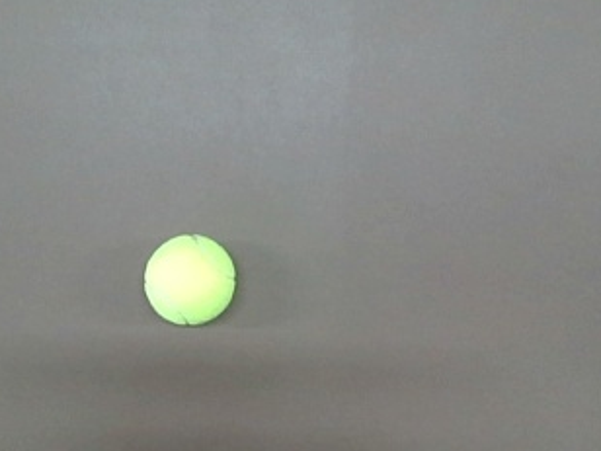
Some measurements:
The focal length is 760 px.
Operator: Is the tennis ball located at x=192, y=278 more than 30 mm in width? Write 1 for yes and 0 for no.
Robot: 1
